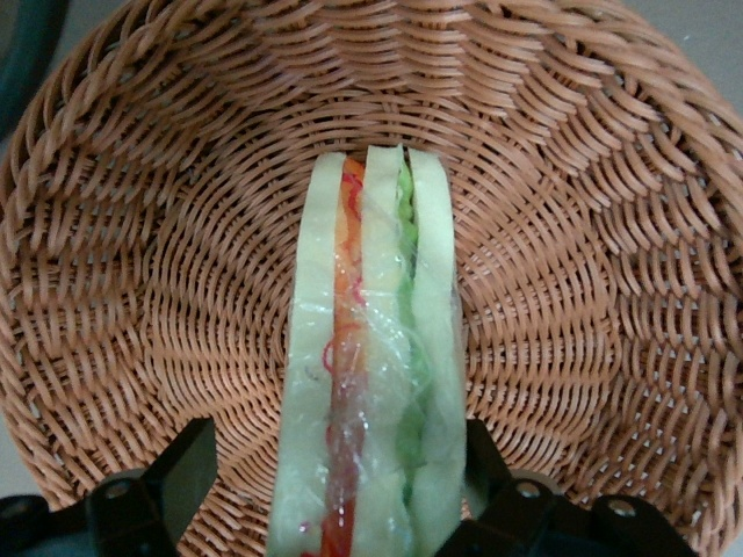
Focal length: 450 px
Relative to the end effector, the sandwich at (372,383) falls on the right.
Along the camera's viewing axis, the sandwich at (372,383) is 127 mm out.
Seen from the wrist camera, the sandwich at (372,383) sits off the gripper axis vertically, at 30 mm up.
